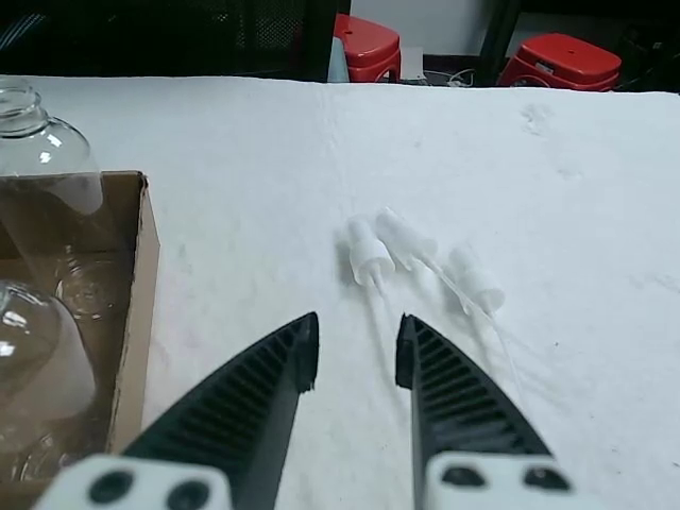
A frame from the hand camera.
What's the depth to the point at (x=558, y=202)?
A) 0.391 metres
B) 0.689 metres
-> A
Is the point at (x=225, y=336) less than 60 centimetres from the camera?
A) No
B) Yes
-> B
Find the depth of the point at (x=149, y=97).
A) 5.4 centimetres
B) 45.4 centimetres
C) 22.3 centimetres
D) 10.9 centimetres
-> B
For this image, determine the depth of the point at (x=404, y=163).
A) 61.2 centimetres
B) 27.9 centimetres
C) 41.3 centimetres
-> C
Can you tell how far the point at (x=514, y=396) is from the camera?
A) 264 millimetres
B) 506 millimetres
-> A
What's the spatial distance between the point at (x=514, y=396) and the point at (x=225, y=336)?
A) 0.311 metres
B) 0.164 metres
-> B
